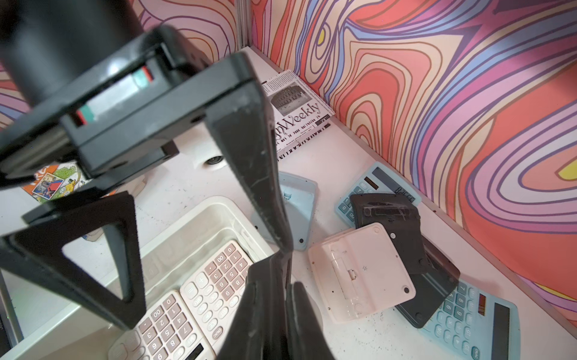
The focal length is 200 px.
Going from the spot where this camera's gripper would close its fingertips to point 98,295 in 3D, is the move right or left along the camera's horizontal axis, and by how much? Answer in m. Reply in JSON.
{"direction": "left", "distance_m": 0.098}

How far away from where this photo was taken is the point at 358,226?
384 millimetres

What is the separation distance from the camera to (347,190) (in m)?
0.464

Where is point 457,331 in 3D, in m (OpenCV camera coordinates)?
(0.309, 0.245, 0.348)

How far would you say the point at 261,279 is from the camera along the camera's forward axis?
7.8 cm

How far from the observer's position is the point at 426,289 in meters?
0.361

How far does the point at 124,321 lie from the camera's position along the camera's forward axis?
0.382 ft

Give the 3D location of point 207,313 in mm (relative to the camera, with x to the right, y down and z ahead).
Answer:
(-116, 205, 330)

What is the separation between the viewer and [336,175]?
0.478 meters

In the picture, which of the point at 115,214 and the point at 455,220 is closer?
the point at 115,214

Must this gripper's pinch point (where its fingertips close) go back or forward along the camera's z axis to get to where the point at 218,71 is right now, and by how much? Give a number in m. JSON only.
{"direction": "back", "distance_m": 0.028}

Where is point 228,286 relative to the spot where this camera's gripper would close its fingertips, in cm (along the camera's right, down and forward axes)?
(-8.7, 12.2, 25.6)

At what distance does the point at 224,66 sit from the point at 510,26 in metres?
0.420

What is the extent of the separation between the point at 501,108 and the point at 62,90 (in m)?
0.502

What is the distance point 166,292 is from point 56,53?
1.195ft

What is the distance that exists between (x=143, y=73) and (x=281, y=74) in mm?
529

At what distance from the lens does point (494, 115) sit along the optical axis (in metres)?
0.332

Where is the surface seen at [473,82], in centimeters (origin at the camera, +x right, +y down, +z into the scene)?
(31.7, -14.8, 32.8)

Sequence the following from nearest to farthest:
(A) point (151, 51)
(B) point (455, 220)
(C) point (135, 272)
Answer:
(A) point (151, 51) < (C) point (135, 272) < (B) point (455, 220)

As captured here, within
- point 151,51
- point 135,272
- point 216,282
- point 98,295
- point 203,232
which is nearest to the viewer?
point 151,51

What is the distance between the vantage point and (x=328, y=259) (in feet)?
1.135

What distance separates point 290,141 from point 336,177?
0.441ft

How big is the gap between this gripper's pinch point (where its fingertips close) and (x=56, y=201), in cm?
12.3

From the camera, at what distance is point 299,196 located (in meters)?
0.413

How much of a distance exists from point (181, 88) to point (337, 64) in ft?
1.682

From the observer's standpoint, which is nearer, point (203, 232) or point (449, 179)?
point (203, 232)

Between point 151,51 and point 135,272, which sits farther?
point 135,272
